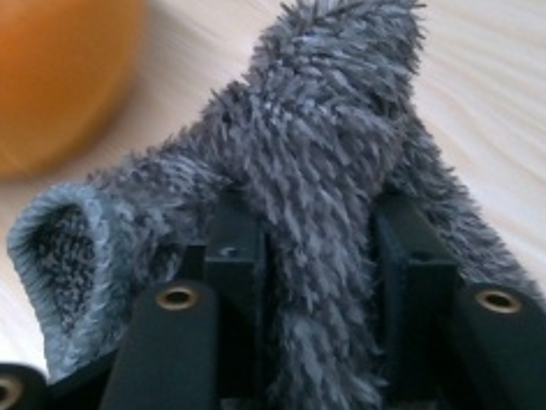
How much more depth does the spot at pixel (519,128) have than the grey fuzzy sock located at (325,156)? 11.2 centimetres
What's the depth to the spot at pixel (517,246)? 17.2 centimetres
What depth does the camera see the spot at pixel (345,93) at? 8.9 centimetres
Hey, which is nearer the camera, the spot at pixel (105,66) or the spot at pixel (519,45)? the spot at pixel (105,66)
Please tell me the depth of the spot at pixel (503,274) as seen from the camera. 10.7 centimetres
What's the range from the camera to the spot at pixel (153,293)? 7.0 centimetres
In three-dimensional space, how far apart are the spot at pixel (517,246) and the spot at pixel (519,45)? 10.4 centimetres
